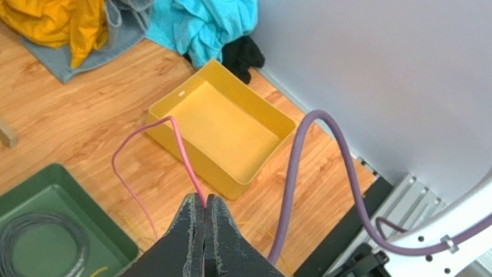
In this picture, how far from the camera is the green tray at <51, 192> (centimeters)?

Close to 69.3 centimeters.

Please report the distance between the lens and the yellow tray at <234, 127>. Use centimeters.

Around 86.3 centimeters.

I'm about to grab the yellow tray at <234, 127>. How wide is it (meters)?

0.205 meters wide.

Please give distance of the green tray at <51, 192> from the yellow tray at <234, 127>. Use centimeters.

34.3 centimeters

